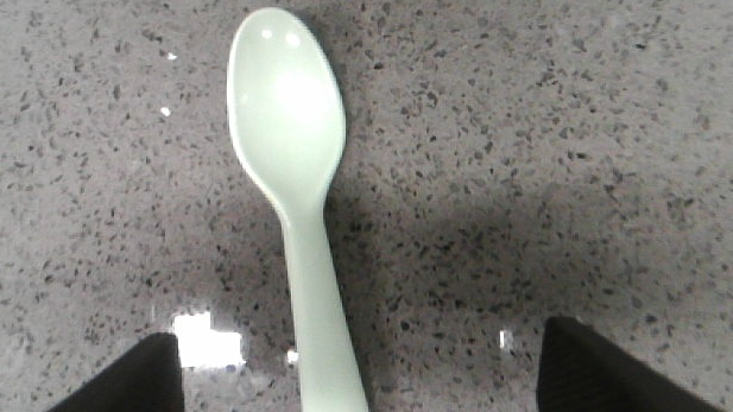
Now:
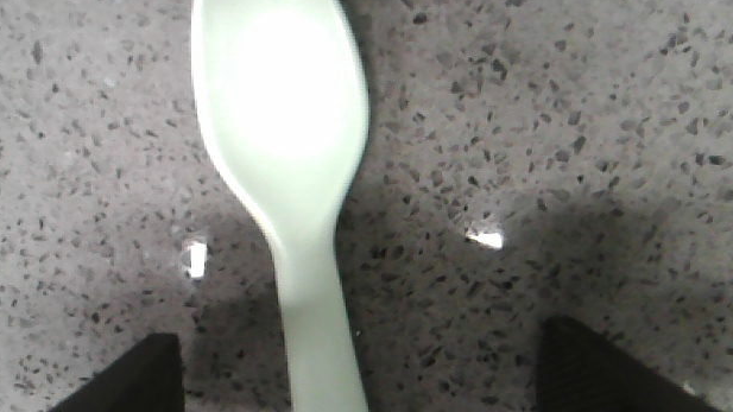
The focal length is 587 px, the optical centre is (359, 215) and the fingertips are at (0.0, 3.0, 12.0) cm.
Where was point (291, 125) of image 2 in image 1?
[293, 133]
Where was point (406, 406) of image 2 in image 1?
[379, 342]
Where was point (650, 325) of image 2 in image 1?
[548, 274]
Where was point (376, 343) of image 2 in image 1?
[355, 295]
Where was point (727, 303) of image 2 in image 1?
[600, 256]
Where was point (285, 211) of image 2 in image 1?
[289, 194]
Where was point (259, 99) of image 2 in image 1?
[272, 116]
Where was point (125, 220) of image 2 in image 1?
[174, 208]
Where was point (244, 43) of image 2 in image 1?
[262, 81]
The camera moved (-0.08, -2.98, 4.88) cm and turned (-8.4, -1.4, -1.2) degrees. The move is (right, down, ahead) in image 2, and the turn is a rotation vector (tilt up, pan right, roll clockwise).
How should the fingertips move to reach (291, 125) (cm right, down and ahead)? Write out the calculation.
Match in image 1: (293, 133)
Lens distortion: small
Without the rotation = (293, 133) rotated by (8.4, 1.4, 1.2) degrees = (308, 42)
Shift in y = 42 - 125 = -83 px
Pixels from centre = 42 - 215 = -173 px
Depth = (focal length * move down - pixels from centre * move ahead) / shift = (587 * (-2.98) - (-173) * 4.88) / (-83) = (-1749.26 - (-844.24)) / (-83) = -905.02 / (-83) = 10.9 cm
Right of the camera = (x - centre x) * depth / focal length = (291 - 359) * 10.9 / 587 = -1.3 cm
Down from the camera = (y - centre y) * depth / focal length = (125 - 215) * 10.9 / 587 = -1.7 cm
From the fingertips = (right, down, depth) - fingertips = (-1.3, -1.7, 10.9) - (0.0, 3.0, 12.0) = (-1.3, -4.7, -1.1) cm
Between the fingers? no
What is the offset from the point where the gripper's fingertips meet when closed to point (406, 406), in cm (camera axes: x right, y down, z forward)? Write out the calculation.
Match in image 1: (379, 342)
Lens distortion: small
Without the rotation = (379, 342) rotated by (8.4, 1.4, 1.2) degrees = (391, 255)
Shift in y = 255 - 406 = -151 px
Pixels from centre = 255 - 215 = 40 px
Depth = (focal length * move down - pixels from centre * move ahead) / shift = (587 * (-2.98) - 40 * 4.88) / (-151) = (-1749.26 - 195.2) / (-151) = -1944.46 / (-151) = 12.9 cm
Right of the camera = (x - centre x) * depth / focal length = (406 - 359) * 12.9 / 587 = 1.0 cm
Down from the camera = (y - centre y) * depth / focal length = (406 - 215) * 12.9 / 587 = 4.2 cm
From the fingertips = (right, down, depth) - fingertips = (1.0, 4.2, 12.9) - (0.0, 3.0, 12.0) = (1.0, 1.2, 0.9) cm
Between the fingers? maybe
